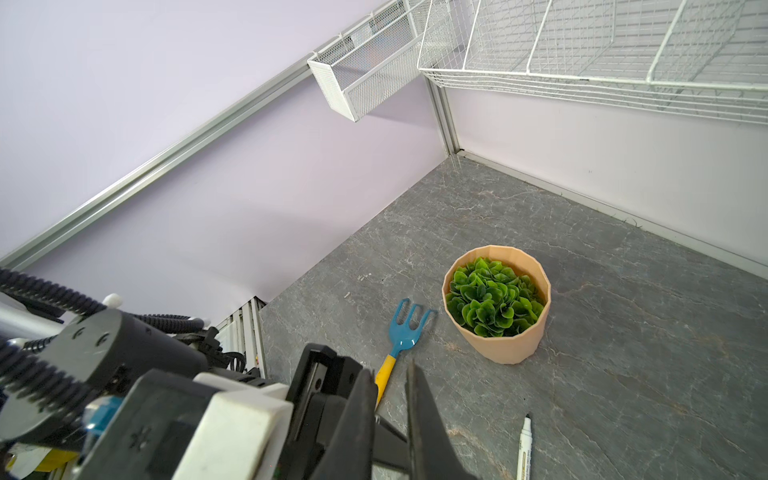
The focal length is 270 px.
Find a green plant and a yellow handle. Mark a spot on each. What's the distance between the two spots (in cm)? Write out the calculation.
Green plant: pixel (494, 302), depth ≈ 35.0 cm
Yellow handle: pixel (385, 371), depth ≈ 45.8 cm
Offset across the image ≈ 19.7 cm
Depth offset = 45.8 − 35.0 = 10.8 cm
Total distance = √(offset across the image² + depth offset²) = √(19.7² + 10.8²) = 22.5 cm
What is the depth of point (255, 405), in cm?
8.6
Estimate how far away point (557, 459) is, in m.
0.322
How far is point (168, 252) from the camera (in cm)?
60.8
